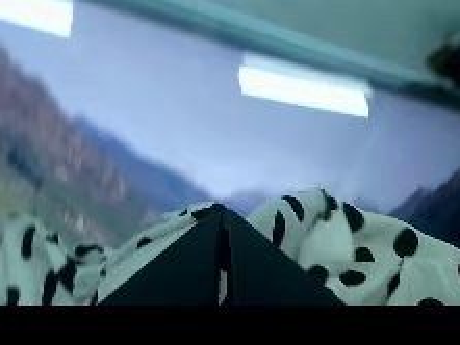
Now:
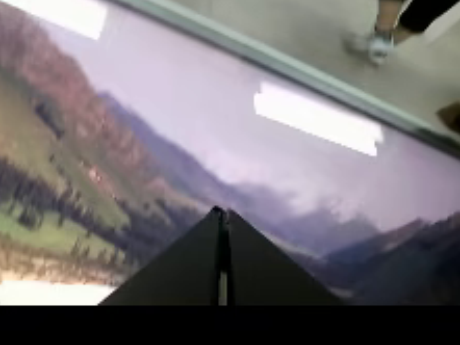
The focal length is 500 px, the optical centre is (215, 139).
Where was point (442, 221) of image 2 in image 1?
[444, 184]
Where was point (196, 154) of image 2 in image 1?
[186, 171]
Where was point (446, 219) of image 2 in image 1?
[447, 181]
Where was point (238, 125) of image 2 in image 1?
[222, 131]
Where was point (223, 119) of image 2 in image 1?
[206, 128]
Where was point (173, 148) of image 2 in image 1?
[161, 170]
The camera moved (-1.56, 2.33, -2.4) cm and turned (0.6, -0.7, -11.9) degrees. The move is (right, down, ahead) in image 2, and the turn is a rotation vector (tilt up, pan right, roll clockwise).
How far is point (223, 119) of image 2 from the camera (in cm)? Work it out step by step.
Same point in image 1: (206, 128)
Lens distortion: small
With the camera's turn undone = (206, 128) rotated by (-0.6, 0.7, 11.9) degrees = (214, 132)
Disparity in y = 132 - 119 = 13 px
Pixels from centre = 132 - 139 = -7 px
Depth = (focal length × move down - pixels from centre × move ahead) / disparity = (500 × 2.33 - (-7) × (-2.4)) / 13 = (1165 - 16.8) / 13 = 1148.2 / 13 = 88.3 cm
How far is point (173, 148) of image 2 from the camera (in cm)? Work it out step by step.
Same point in image 1: (161, 170)
Lens distortion: small
With the camera's turn undone = (161, 170) rotated by (-0.6, 0.7, 11.9) degrees = (161, 164)
Disparity in y = 164 - 148 = 16 px
Pixels from centre = 164 - 139 = 25 px
Depth = (focal length × move down - pixels from centre × move ahead) / disparity = (500 × 2.33 - 25 × (-2.4)) / 16 = (1165 - (-60)) / 16 = 1225 / 16 = 76.6 cm
